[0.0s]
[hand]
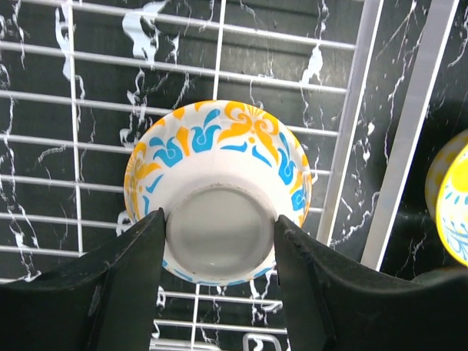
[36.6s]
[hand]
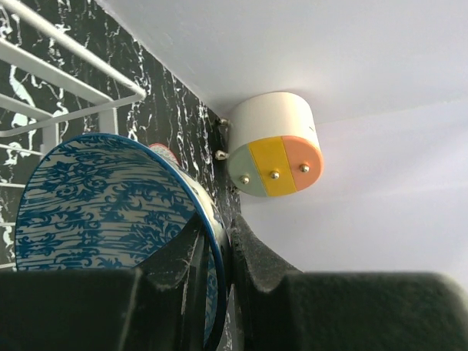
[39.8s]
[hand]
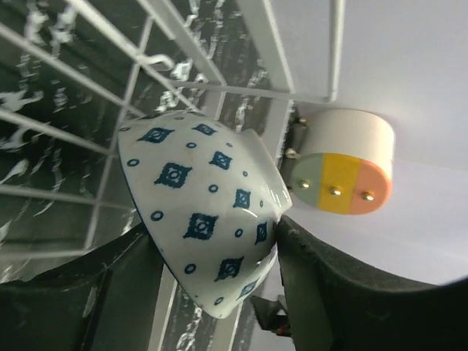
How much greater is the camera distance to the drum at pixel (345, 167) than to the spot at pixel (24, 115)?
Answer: The drum at pixel (345, 167) is farther by 54.4cm.
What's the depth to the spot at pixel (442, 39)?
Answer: That's 46.2cm.
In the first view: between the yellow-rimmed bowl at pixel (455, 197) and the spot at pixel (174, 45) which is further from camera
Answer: The yellow-rimmed bowl at pixel (455, 197), it's more distant.
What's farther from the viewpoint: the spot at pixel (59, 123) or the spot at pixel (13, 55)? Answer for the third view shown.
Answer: Farther: the spot at pixel (59, 123)
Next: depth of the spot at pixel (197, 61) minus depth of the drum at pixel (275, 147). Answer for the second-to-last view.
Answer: I'd say -11.8cm.
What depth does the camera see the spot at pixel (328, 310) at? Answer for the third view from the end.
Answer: 7.0cm.
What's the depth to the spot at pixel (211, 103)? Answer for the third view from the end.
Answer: I'd say 15.6cm.
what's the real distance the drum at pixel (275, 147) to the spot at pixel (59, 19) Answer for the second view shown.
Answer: I get 48.6cm.
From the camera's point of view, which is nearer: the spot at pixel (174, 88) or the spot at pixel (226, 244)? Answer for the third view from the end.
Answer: The spot at pixel (226, 244), it seems.
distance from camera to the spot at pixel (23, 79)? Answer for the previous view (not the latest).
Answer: It's 26.7cm away.
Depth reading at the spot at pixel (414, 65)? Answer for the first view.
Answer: The depth is 23.1cm.
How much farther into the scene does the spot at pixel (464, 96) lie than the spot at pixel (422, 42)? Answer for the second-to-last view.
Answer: It's 24.0cm deeper.
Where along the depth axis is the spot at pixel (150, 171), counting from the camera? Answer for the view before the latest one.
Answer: 16.0cm from the camera.
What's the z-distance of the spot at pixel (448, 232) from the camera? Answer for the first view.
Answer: Looks like 23.3cm.
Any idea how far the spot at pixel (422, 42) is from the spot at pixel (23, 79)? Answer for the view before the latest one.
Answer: Around 69.8cm.
